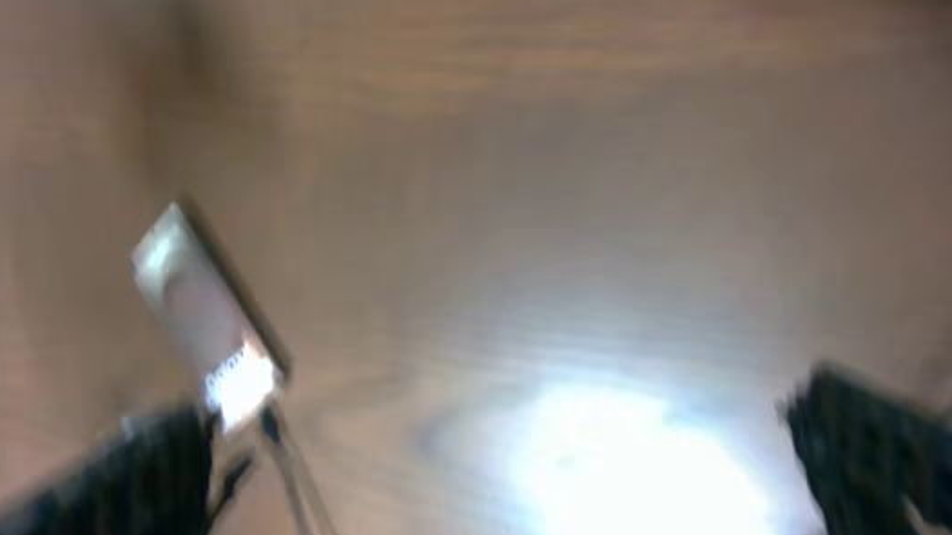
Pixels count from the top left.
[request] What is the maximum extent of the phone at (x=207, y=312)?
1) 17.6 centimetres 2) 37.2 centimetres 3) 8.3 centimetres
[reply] 1) 17.6 centimetres
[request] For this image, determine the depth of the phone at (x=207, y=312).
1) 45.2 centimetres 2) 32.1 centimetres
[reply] 1) 45.2 centimetres
